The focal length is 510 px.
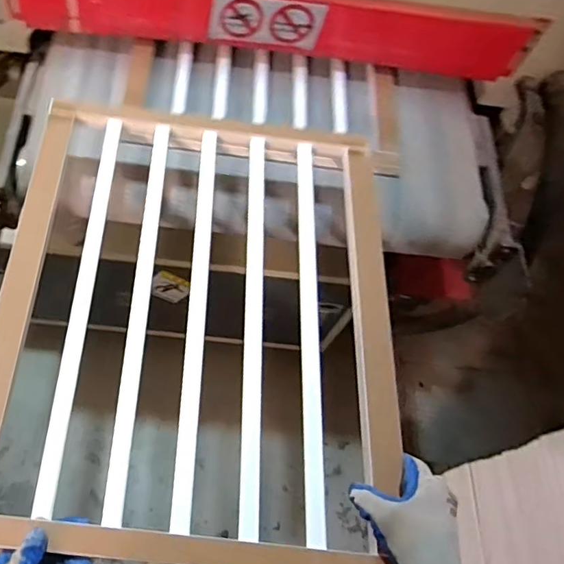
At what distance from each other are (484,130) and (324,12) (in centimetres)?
36.3

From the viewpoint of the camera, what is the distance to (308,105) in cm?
98.4

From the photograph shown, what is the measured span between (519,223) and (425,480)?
876 millimetres

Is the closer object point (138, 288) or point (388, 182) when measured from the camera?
point (138, 288)

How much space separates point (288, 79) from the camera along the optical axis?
101.7 centimetres

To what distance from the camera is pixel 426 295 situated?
1413 millimetres

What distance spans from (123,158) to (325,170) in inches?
13.08

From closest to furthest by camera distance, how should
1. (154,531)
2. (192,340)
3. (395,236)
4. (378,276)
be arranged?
(154,531) < (192,340) < (378,276) < (395,236)

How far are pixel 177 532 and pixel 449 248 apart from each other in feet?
2.324

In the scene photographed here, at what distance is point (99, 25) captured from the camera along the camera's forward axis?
922 mm

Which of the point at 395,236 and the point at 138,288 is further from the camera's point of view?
the point at 395,236

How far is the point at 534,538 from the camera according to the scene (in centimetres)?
96.7

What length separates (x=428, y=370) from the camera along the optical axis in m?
1.851

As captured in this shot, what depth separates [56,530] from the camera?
1.376ft

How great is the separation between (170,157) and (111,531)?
1.964 ft

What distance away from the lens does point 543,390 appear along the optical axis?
1970 millimetres

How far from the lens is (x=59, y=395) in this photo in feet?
1.626

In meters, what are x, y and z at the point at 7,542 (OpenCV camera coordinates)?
(-0.256, 0.244, 0.400)

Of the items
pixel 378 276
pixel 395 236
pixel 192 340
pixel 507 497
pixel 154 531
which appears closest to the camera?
pixel 154 531

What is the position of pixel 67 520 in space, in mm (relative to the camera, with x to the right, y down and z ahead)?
(-209, 233, 433)

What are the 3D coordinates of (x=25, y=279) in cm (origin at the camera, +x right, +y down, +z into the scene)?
(-30.2, -0.3, 55.0)

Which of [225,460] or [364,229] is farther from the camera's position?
[364,229]

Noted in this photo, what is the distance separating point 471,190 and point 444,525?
2.131 ft
